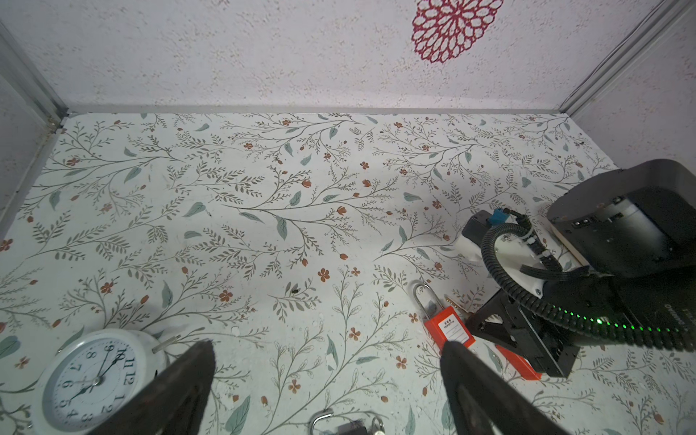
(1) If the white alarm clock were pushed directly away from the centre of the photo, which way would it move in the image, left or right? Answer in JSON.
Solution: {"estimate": "left"}
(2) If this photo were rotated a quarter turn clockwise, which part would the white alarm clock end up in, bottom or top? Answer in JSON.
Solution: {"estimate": "top"}
